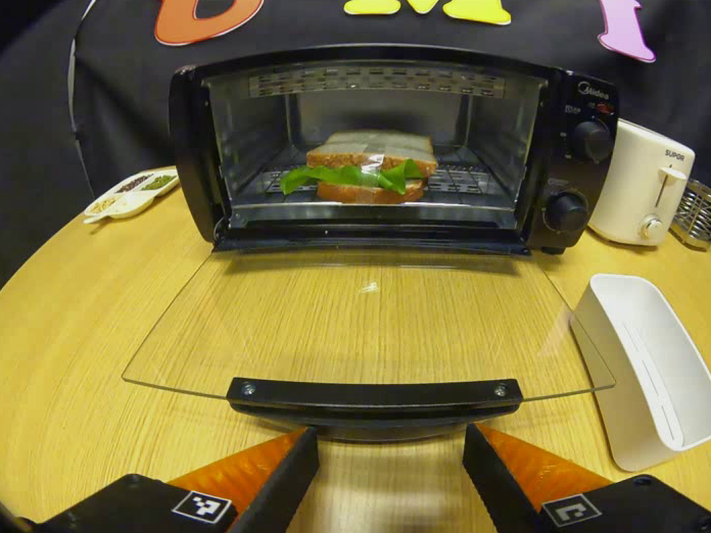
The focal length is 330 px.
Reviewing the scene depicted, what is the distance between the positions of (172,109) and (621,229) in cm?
44.6

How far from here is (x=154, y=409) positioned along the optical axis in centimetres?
16.2

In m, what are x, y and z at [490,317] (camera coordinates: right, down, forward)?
(0.095, 0.040, 0.213)

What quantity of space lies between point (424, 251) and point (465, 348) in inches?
4.37

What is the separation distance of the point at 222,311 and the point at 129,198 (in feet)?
1.16

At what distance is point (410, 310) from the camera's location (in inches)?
8.78

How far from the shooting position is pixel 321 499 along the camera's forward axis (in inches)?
4.71

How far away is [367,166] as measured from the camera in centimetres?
25.1

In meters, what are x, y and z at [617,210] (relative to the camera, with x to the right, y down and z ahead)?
(0.274, -0.077, 0.261)

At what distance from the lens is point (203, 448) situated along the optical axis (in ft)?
0.47

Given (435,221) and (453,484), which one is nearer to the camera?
(453,484)

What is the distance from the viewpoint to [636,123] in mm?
458

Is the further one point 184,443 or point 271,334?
point 271,334

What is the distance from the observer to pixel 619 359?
12.6cm

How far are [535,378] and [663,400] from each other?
97mm

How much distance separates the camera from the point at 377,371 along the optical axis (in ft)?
0.60

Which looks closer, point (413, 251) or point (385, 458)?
point (385, 458)

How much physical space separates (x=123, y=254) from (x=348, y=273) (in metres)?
0.28

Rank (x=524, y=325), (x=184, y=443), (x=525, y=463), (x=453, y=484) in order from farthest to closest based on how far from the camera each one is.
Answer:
1. (x=524, y=325)
2. (x=184, y=443)
3. (x=453, y=484)
4. (x=525, y=463)

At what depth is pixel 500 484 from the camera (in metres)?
0.08

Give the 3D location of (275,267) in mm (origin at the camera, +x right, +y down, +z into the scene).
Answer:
(-69, 0, 275)

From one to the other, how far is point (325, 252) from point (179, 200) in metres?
0.29

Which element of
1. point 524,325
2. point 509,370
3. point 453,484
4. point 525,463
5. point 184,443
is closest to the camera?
point 525,463
